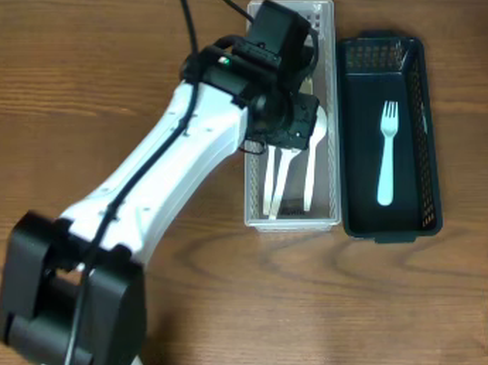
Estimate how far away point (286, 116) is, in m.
0.708
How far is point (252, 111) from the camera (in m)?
0.576
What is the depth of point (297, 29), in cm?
64.8
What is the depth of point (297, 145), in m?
0.734
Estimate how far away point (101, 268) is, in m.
0.427
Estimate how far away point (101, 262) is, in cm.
42.9
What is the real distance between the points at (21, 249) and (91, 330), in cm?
7.1
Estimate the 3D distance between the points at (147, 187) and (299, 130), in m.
0.286
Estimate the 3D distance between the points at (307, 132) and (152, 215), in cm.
29.7
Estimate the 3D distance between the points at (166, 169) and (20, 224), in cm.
10.9
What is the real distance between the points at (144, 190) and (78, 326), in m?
0.104
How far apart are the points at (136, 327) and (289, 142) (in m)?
0.315
